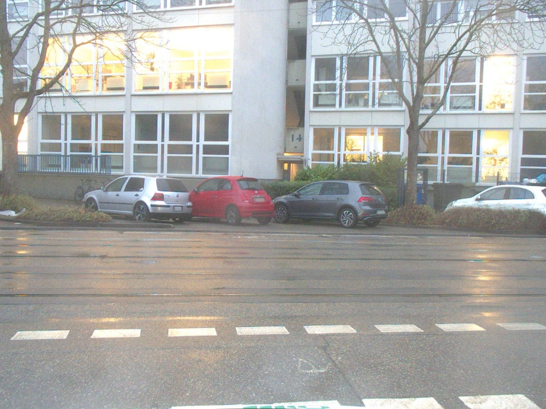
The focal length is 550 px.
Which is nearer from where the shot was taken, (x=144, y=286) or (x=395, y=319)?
(x=395, y=319)

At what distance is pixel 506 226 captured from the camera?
17.1 m

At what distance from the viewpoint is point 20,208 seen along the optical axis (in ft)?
55.8

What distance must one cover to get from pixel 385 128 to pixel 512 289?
2294cm

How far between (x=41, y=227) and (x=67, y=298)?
355 inches

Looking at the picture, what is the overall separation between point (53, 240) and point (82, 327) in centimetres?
705

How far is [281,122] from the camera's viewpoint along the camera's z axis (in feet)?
103

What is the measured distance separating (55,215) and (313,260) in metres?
8.71

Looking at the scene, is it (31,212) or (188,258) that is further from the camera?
(31,212)

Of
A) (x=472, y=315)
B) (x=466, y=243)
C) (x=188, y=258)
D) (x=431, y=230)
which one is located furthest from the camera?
(x=431, y=230)

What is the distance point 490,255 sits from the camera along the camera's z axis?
11.4 m

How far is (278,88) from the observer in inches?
1207

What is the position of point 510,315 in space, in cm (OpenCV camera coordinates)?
(272, 121, 640)

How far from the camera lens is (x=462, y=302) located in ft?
22.7

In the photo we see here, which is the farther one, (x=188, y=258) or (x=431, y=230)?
(x=431, y=230)

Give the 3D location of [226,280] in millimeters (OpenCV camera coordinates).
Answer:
(-662, 1036, 7884)

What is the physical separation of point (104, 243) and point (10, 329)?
20.3ft

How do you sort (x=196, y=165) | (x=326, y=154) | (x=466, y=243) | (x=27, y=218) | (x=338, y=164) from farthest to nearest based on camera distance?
(x=326, y=154)
(x=338, y=164)
(x=196, y=165)
(x=27, y=218)
(x=466, y=243)

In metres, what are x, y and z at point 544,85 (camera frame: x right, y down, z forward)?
(16.13, -6.77, 33.16)

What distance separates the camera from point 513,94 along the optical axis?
29530 mm

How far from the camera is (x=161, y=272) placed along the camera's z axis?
8.34m

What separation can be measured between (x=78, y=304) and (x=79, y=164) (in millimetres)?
20482

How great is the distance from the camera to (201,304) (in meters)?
6.51
